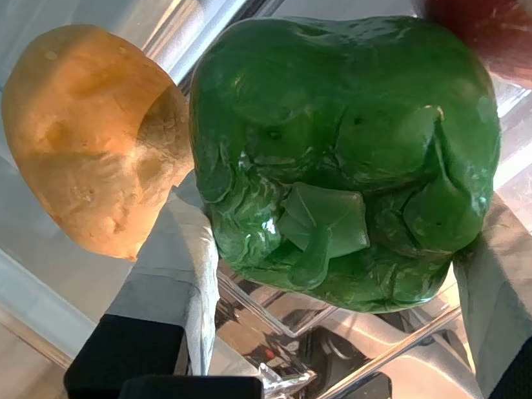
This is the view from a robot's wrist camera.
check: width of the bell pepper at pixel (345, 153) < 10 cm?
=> yes
